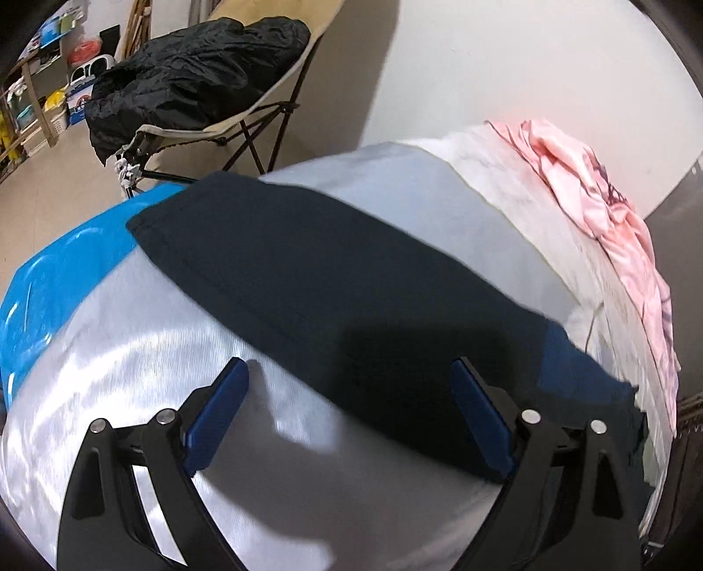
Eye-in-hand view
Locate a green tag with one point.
not visible
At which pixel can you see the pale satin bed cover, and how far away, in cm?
(x=145, y=334), 11.0 cm
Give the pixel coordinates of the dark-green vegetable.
not in the image
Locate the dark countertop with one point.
not visible
